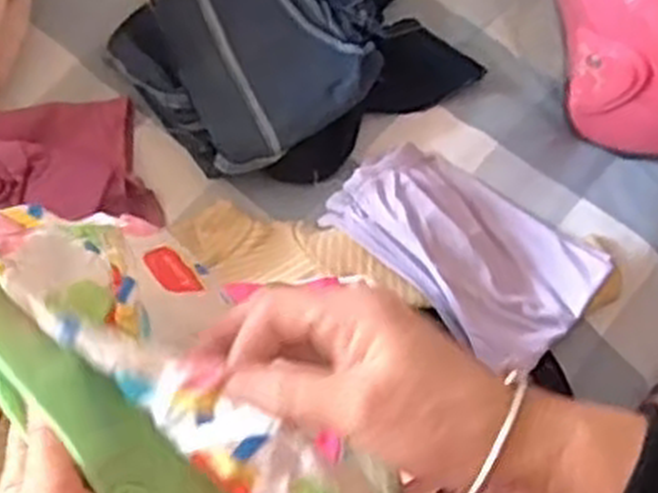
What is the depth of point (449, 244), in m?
0.828
